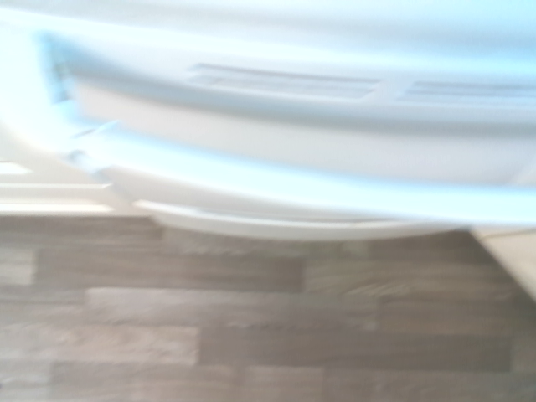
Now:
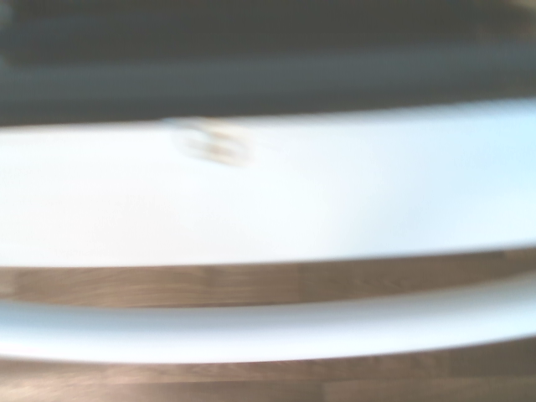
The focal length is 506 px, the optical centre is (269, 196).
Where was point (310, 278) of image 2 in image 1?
[335, 383]
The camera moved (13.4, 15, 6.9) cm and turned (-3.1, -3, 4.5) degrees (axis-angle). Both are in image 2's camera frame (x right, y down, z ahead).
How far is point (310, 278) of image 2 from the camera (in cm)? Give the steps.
Same point in image 1: (335, 383)
Lens distortion: small
With the camera's turn undone = (335, 383) rotated by (3.1, 3, -4.5) degrees = (374, 347)
Shift in y = 347 − 278 = 69 px
Pixels from centre = 347 − 196 = 151 px
Depth = (focal length × move down − pixels from centre × move ahead) / shift = (506 × 15 − 151 × 6.9) / 69 = (7590 − 1041.9) / 69 = 6548.1 / 69 = 94.9 cm
